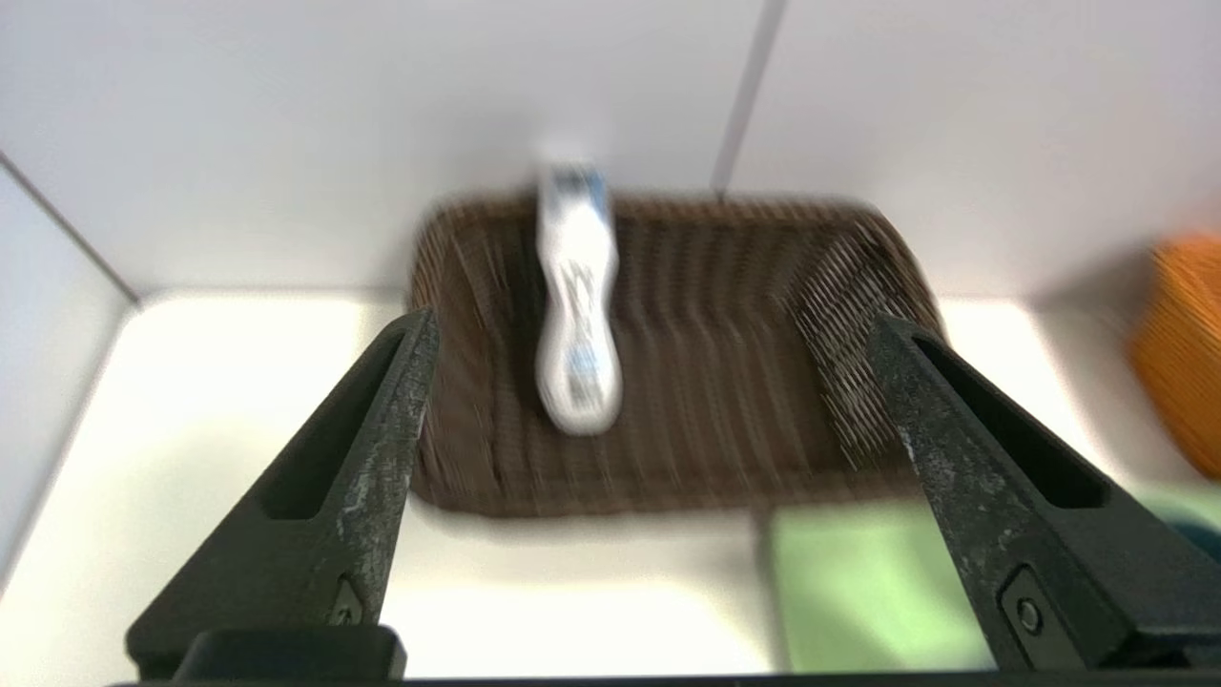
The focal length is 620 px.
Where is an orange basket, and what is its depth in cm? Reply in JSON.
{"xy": [1176, 342], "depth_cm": 43.0}
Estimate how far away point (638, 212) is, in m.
0.382
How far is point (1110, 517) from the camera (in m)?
0.077
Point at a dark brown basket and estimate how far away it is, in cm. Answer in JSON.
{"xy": [756, 282], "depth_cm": 44.1}
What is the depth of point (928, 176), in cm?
39.9
